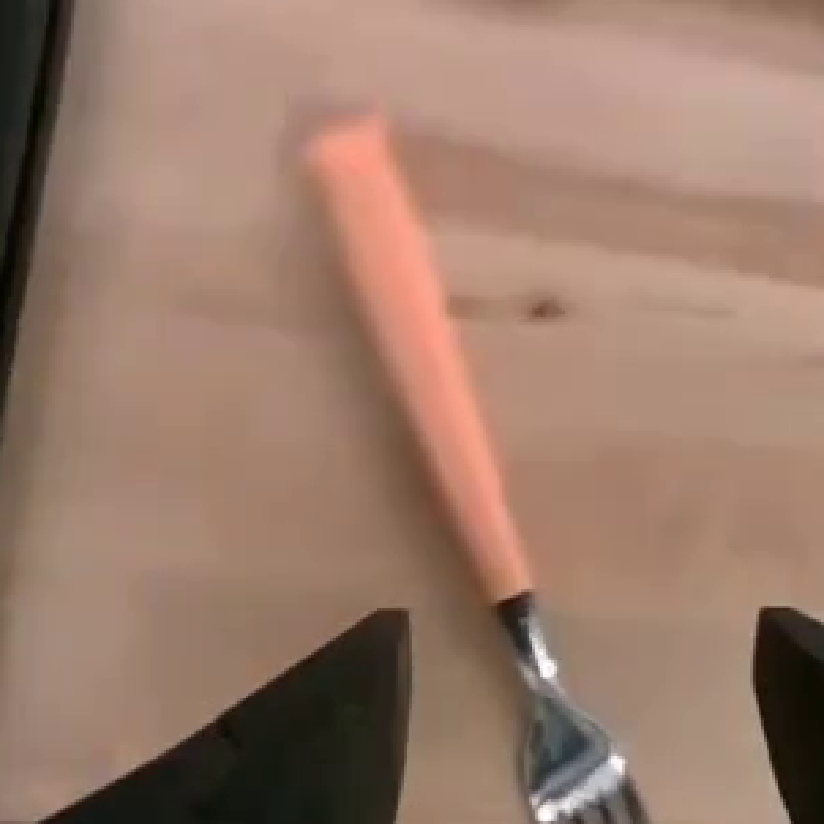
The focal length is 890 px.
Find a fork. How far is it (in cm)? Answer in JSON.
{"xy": [582, 800], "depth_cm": 20.2}
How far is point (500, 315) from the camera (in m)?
0.208
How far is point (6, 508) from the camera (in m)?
0.187
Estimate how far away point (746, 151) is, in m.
0.222
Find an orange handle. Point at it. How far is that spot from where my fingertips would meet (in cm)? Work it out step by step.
Where the fingertips would meet: pixel (595, 654), depth ≈ 11.0 cm
Orange handle: pixel (388, 257), depth ≈ 20.5 cm
Forward = object depth - fingertip depth = 20.5 - 11.0 = 9.5 cm
Right of the fingertips ≈ -3.9 cm
Down from the fingertips ≈ -7.5 cm
Straight-line distance = sqrt(forward^2 + right^2 + down^2) = sqrt(9.5^2 + (-3.9)^2 + (-7.5)^2) = 12.7 cm
